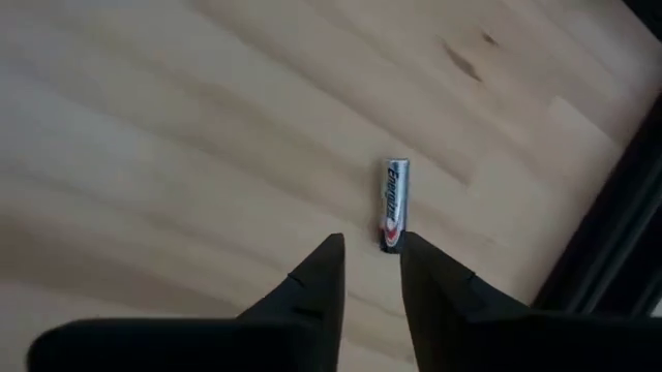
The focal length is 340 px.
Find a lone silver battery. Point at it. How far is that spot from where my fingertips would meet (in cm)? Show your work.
Where the fingertips would meet: pixel (367, 245), depth ≈ 10.9 cm
Lone silver battery: pixel (392, 203), depth ≈ 18.0 cm
Forward = object depth - fingertip depth = 18.0 - 10.9 = 7.1 cm
Right of the fingertips ≈ 2.0 cm
Down from the fingertips ≈ -1.0 cm
Total distance = √(forward² + right² + down²) = √(7.1² + 2.0² + (-1.0)²) = 7.4 cm
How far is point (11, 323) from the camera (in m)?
0.148
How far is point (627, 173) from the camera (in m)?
0.211
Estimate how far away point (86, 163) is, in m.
0.143
